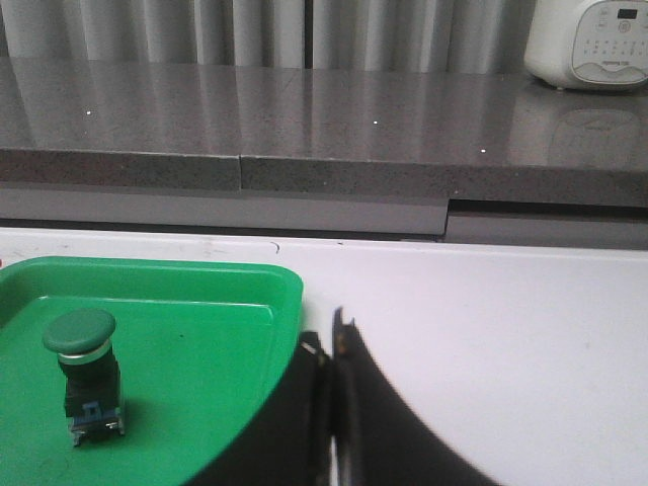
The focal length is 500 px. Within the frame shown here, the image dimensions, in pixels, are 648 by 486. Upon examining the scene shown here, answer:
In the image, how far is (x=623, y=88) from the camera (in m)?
0.844

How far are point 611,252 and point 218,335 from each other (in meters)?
0.422

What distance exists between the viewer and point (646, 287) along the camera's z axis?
479 millimetres

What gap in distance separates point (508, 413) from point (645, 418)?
9.0 cm

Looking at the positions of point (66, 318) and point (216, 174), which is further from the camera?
point (216, 174)

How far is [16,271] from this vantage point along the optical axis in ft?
1.405

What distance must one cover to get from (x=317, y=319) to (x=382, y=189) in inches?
6.65

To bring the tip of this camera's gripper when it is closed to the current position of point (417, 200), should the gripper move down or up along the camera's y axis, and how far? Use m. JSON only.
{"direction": "up", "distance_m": 0.065}

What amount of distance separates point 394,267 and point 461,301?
78 mm

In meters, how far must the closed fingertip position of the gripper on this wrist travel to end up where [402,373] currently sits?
0.266

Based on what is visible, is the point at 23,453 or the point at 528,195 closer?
the point at 23,453

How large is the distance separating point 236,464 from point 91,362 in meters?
0.252

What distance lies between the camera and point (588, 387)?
35.7cm

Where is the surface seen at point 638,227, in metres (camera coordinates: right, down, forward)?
(0.341, -0.004, 0.541)

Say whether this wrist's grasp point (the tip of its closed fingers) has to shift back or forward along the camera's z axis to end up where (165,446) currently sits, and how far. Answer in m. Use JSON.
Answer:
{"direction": "forward", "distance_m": 0.186}

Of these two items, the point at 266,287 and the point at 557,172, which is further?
the point at 557,172

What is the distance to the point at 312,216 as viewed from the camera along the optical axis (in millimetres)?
555

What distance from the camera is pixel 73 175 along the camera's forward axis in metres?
0.531

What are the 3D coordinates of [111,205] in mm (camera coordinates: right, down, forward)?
(-233, -29, 558)

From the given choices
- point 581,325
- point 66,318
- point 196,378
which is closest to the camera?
point 66,318

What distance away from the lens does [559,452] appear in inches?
12.08

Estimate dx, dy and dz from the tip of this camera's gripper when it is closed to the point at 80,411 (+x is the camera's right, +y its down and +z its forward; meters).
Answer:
(-0.143, 0.073, 0.176)

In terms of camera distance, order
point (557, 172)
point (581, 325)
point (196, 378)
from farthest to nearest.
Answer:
1. point (557, 172)
2. point (581, 325)
3. point (196, 378)

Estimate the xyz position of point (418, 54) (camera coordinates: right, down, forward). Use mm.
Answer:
(206, -373, 1056)

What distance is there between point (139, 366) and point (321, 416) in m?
0.322

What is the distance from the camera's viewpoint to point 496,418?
0.330 meters

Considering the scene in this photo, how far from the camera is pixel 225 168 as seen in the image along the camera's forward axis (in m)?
0.517
